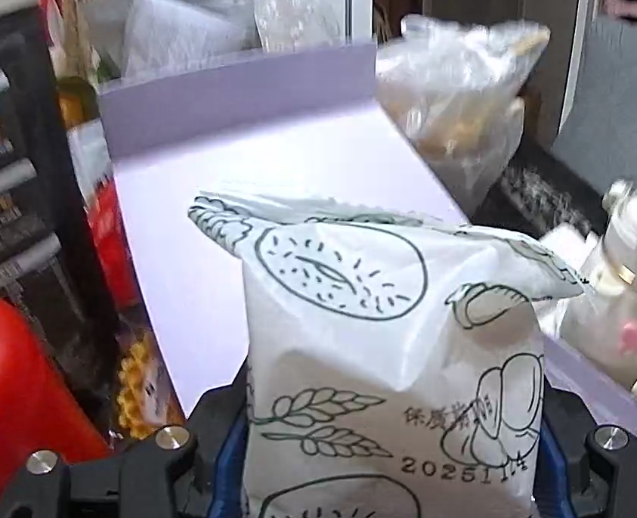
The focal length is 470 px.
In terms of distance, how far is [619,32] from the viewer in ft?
2.272

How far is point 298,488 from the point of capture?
6.6 centimetres

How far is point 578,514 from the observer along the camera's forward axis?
0.191 ft

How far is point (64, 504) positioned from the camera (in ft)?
0.207

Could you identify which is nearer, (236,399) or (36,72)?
(236,399)

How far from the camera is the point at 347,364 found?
0.063 meters

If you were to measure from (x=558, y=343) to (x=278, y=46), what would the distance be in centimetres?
49.7

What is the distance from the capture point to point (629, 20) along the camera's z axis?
1.329 meters

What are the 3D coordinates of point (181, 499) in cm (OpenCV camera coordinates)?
(-2.4, 4.0, 6.9)

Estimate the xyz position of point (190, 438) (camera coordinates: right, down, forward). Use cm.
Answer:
(-2.4, 3.3, 7.9)

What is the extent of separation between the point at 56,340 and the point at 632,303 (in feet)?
1.146

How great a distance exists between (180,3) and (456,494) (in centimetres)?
46.8

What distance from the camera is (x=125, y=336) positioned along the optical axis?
304mm

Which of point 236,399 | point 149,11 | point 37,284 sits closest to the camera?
point 236,399

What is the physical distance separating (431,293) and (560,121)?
2.184 m

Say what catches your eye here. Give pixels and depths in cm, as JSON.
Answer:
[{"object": "white bread packet", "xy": [389, 380], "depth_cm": 6.2}, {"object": "open lilac box", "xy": [268, 138], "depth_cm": 33.7}]

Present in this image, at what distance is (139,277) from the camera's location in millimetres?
267

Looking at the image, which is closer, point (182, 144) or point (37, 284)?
point (37, 284)
